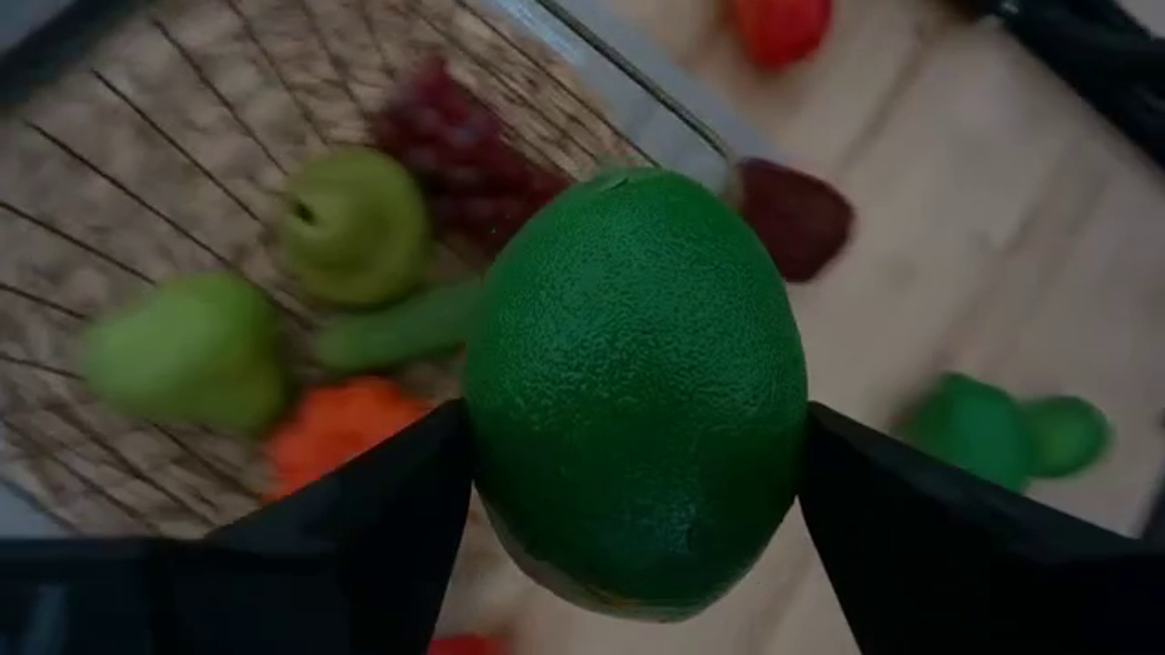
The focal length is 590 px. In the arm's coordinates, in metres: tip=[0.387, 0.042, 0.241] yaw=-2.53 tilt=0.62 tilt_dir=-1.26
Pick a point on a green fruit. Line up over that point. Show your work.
Green fruit: pixel (638, 397)
Going straight down, the gripper lands at: (640, 435)
Gap right in the picture ~ -0.008 m
Gap up in the picture ~ 0.004 m
Picture right, in the arm's axes = (cos(yaw), sin(yaw)) = (cos(-2.53), sin(-2.53)) = (-0.819, -0.574)
Picture up, in the arm's axes = (-sin(yaw), cos(yaw)) = (0.574, -0.819)
Move = gap right * picture right + gap up * picture up = -0.008 * (-0.819, -0.574) + 0.004 * (0.574, -0.819) = (0.009, 0.001) m
New position = tip + move = (0.387, 0.042) + (0.009, 0.001) = (0.396, 0.043) m
Length of the move = sqrt(0.009**2 + 0.001**2) = 0.009 m
Lined up before moving (within 0.02 m)? 0.009 < 0.02, so yes
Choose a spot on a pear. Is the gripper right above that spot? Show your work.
Pear: pixel (179, 355)
Going straight down, the gripper lands at: (640, 435)
Gap right in the picture ~ -0.155 m
Gap up in the picture ~ 0.042 m
Picture right, in the arm's axes = (cos(yaw), sin(yaw)) = (cos(-2.53), sin(-2.53)) = (-0.819, -0.574)
Picture up, in the arm's axes = (-sin(yaw), cos(yaw)) = (0.574, -0.819)
Move = gap right * picture right + gap up * picture up = -0.155 * (-0.819, -0.574) + 0.042 * (0.574, -0.819) = (0.151, 0.055) m
New position = tip + move = (0.387, 0.042) + (0.151, 0.055) = (0.538, 0.097) m
Length of the move = sqrt(0.151**2 + 0.055**2) = 0.161 m
Lined up (within 0.02 m)? 0.161 >= 0.02, so no
